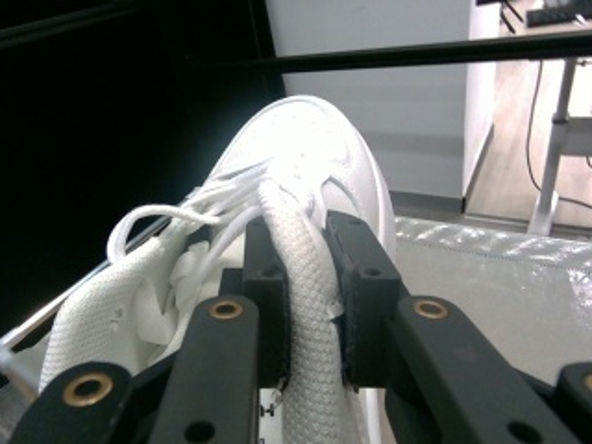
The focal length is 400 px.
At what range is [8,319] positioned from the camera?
3.619ft

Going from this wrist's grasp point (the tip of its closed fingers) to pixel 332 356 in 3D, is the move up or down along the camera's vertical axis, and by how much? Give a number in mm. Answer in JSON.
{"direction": "down", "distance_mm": 20}

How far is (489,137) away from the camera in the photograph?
2.14 meters

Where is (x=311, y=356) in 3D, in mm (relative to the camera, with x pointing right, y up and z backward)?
(3, -27, -81)

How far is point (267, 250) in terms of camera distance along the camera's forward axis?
3.57 inches

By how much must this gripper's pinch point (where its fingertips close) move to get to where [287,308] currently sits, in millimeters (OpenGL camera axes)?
(-3, -11, 30)

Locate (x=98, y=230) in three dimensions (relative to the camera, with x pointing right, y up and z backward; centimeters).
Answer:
(-64.1, -2.7, -126.5)

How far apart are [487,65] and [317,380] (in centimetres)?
202.0

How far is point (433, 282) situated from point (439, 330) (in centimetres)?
24.3

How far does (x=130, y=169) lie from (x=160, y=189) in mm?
142

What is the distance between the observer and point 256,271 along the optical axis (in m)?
0.08

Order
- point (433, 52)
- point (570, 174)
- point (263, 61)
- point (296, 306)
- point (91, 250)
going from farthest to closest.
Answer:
point (570, 174) > point (91, 250) > point (263, 61) > point (433, 52) > point (296, 306)

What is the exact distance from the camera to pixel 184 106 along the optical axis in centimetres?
142.9

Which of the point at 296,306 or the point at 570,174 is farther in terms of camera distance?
the point at 570,174

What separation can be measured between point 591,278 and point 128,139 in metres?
1.29

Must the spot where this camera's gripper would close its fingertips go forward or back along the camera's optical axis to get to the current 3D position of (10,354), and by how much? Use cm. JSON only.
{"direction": "forward", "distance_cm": 18.7}

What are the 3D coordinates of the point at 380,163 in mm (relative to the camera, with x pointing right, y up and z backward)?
(360, 252, -1769)

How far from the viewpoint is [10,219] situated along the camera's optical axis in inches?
41.00

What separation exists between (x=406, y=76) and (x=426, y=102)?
12.3cm

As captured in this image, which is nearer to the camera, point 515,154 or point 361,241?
point 361,241

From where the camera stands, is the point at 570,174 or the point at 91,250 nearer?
the point at 91,250

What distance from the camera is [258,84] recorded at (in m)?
1.39

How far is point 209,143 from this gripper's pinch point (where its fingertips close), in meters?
1.46

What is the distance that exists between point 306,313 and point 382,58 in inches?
38.91

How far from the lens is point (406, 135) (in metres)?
1.64

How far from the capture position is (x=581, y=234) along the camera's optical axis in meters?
1.50

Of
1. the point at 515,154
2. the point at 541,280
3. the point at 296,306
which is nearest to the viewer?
the point at 296,306
